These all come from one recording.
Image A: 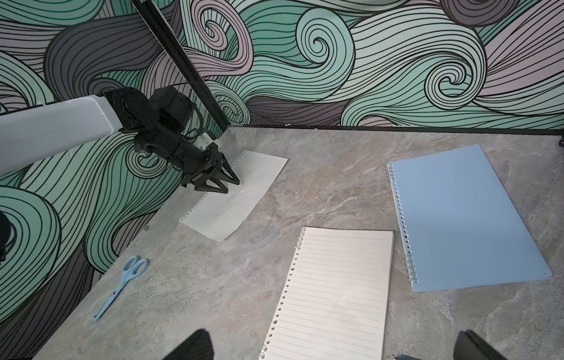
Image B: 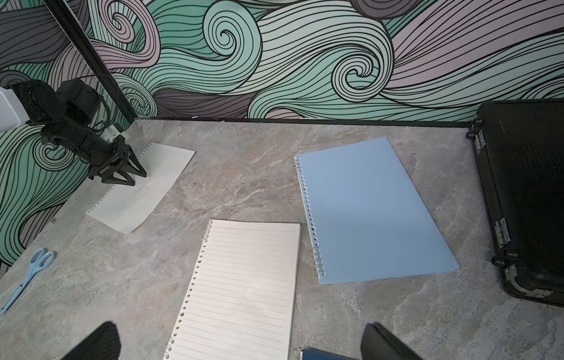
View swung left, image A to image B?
no
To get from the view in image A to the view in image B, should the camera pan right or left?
right
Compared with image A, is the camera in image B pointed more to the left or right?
right
